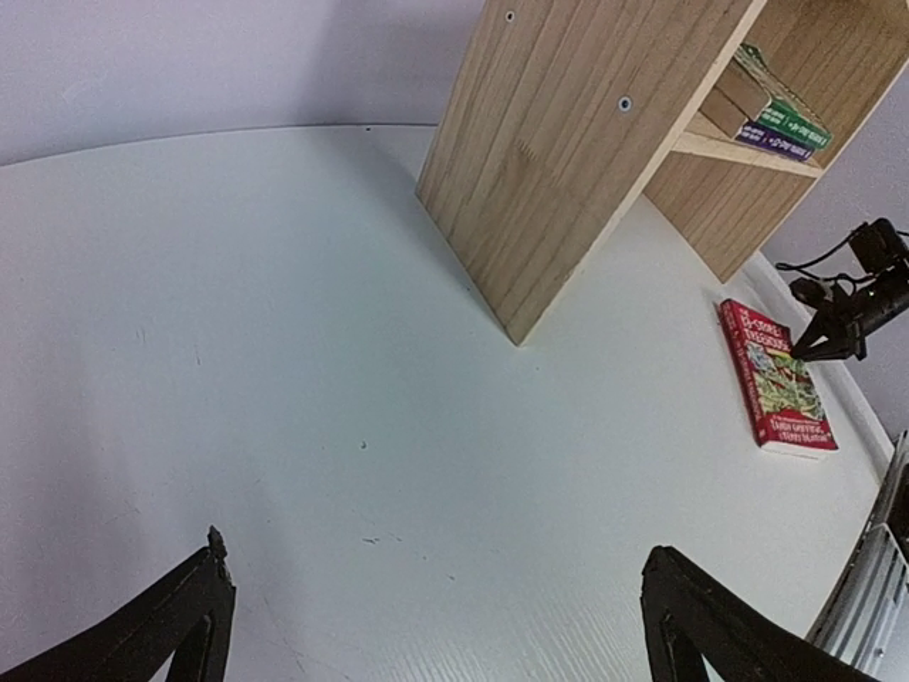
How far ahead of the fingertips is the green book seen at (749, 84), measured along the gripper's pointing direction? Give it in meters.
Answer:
0.247 meters.
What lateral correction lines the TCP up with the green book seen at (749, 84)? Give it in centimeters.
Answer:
Right 21.3 centimeters.
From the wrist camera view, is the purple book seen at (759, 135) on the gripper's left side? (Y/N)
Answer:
N.
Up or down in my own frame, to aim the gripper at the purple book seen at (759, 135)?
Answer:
Up.
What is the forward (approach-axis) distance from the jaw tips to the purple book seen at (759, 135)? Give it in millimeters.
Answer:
270 millimeters.
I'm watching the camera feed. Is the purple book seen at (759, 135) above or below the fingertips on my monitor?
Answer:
Above.
